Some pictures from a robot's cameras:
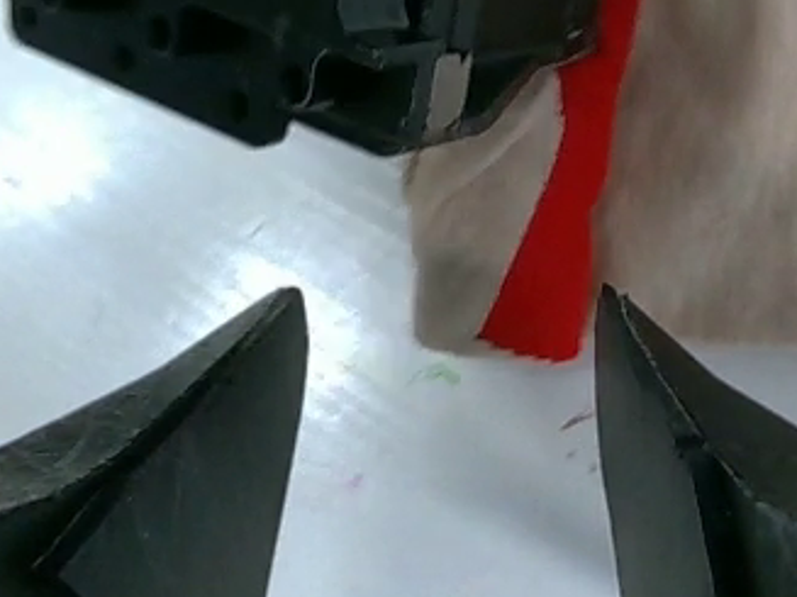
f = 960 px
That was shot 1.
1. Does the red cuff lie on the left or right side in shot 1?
right
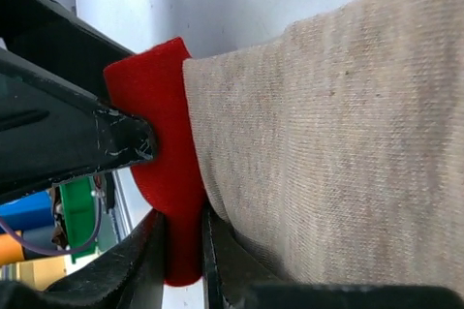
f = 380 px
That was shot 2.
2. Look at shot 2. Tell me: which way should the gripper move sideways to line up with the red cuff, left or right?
left
